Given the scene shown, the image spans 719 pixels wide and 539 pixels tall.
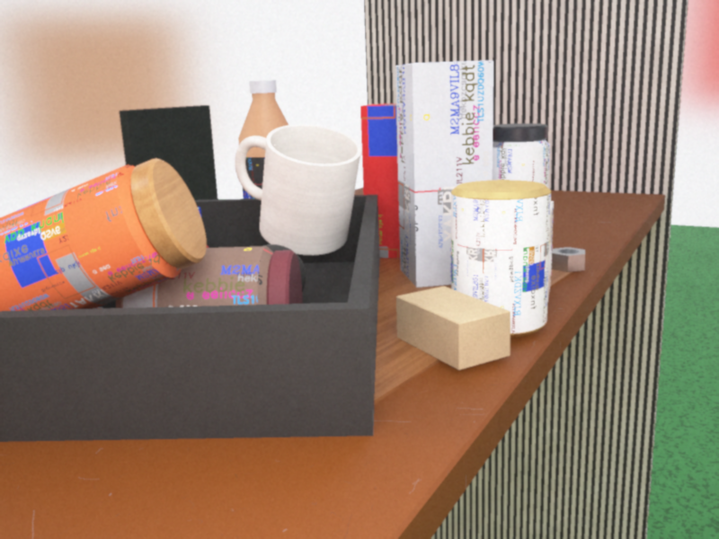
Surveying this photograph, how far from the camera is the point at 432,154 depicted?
62.9 cm

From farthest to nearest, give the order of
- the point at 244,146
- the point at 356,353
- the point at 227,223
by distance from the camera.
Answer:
the point at 227,223
the point at 244,146
the point at 356,353

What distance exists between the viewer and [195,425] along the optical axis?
0.393 m

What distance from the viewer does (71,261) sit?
400 millimetres

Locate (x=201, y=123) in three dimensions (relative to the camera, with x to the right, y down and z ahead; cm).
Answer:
(-87.7, -81.2, 386.9)

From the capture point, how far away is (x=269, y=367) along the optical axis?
38.2cm

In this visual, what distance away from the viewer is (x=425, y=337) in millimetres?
495

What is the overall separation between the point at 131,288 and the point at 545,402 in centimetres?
105.6

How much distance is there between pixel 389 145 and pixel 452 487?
0.452 m

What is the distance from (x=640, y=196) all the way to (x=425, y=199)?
62.9 centimetres

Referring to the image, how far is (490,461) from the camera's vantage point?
4.641 ft

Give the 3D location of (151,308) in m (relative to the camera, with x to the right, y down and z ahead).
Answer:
(-0.115, 0.022, 0.386)

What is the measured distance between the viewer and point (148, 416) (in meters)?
0.392

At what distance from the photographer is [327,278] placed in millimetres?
705

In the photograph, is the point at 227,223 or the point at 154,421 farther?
the point at 227,223

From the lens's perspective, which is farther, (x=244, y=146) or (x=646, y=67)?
(x=646, y=67)

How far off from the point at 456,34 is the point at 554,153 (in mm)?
274
